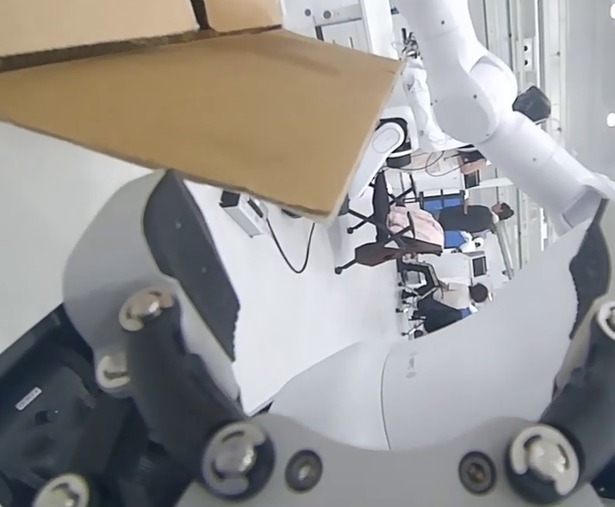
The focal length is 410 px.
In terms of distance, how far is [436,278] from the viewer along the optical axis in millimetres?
4168

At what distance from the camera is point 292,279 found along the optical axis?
246.5cm

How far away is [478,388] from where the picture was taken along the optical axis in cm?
43.0

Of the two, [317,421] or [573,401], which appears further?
[317,421]

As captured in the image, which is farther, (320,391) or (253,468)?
(320,391)

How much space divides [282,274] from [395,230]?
0.872 metres

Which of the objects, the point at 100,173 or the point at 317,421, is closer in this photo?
the point at 100,173

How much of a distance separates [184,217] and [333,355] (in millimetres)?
515

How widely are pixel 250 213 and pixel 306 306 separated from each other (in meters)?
1.000

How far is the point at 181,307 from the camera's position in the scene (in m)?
0.089

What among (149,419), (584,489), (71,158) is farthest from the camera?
(71,158)

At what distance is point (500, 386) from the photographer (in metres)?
0.415

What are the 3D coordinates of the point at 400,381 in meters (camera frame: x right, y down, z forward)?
(0.109, 0.150, 0.498)

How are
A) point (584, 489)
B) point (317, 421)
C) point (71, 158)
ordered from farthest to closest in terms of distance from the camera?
point (317, 421), point (71, 158), point (584, 489)

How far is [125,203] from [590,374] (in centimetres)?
10.1

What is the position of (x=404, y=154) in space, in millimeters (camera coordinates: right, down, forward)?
(517, -529, 2143)

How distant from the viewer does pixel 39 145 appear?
338 millimetres

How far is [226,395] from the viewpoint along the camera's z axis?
80 mm

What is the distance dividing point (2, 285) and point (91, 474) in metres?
0.292

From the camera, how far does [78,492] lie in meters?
0.079

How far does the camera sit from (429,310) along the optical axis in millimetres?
4277

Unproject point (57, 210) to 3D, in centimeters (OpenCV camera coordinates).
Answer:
(-19.4, -3.5, 35.4)
